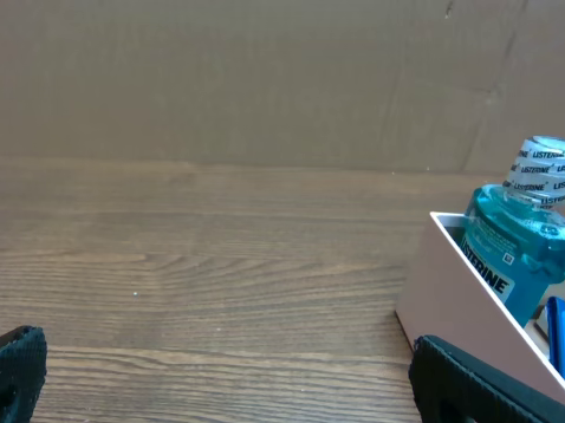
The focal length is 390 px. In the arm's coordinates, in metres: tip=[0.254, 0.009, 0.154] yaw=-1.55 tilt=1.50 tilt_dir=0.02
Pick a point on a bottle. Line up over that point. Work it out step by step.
Bottle: at (521, 247)
Spot straight below the gripper: below the picture
Offset right in the picture: about 0.176 m
Offset up in the picture: about 0.119 m
Picture right, in the arm's axes = (cos(yaw), sin(yaw)) = (cos(-1.55), sin(-1.55)) = (0.021, -1.000)
Picture up, in the arm's axes = (-sin(yaw), cos(yaw)) = (1.000, 0.021)
Move = offset right * picture right + offset up * picture up = 0.176 * (0.021, -1.000) + 0.119 * (1.000, 0.021) = (0.123, -0.174) m
Target = tip + move = (0.254, 0.009) + (0.123, -0.174) = (0.377, -0.165) m
Length of the move = sqrt(0.123^2 + (-0.174)^2) = 0.213 m
Lined up before the move (within 0.02 m)? 0.213 >= 0.02, so no
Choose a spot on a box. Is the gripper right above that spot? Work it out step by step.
Box: at (450, 307)
Spot straight below the gripper: below the picture
Offset right in the picture: about 0.153 m
Offset up in the picture: about 0.121 m
Picture right, in the arm's axes = (cos(yaw), sin(yaw)) = (cos(-1.55), sin(-1.55)) = (0.021, -1.000)
Picture up, in the arm's axes = (-sin(yaw), cos(yaw)) = (1.000, 0.021)
Move = offset right * picture right + offset up * picture up = 0.153 * (0.021, -1.000) + 0.121 * (1.000, 0.021) = (0.124, -0.150) m
Target = tip + move = (0.254, 0.009) + (0.124, -0.150) = (0.378, -0.141) m
Length of the move = sqrt(0.124^2 + (-0.150)^2) = 0.195 m
Lined up (within 0.02 m)? 0.195 >= 0.02, so no
